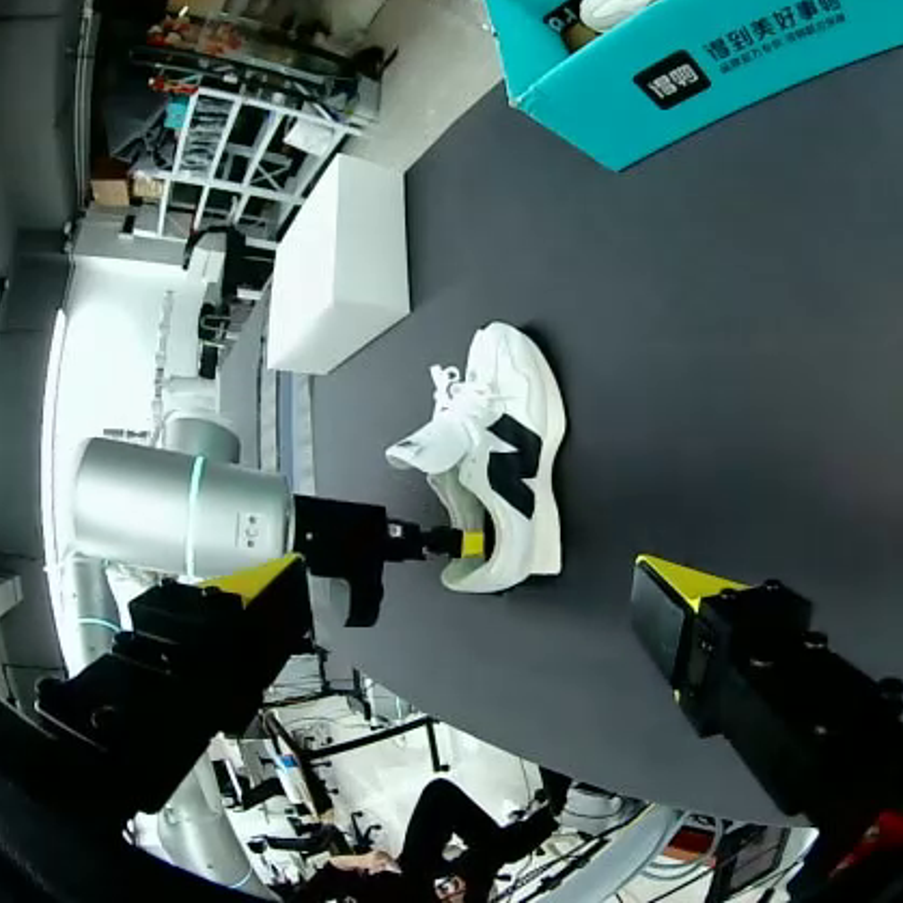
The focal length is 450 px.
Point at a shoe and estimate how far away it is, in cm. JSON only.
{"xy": [485, 451], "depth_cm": 43.8}
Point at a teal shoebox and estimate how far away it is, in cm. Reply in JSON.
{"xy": [710, 63], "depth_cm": 26.1}
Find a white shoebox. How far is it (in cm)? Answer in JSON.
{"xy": [341, 287], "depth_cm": 64.8}
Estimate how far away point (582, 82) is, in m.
0.303
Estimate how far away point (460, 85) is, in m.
2.110
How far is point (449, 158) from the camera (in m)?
0.677
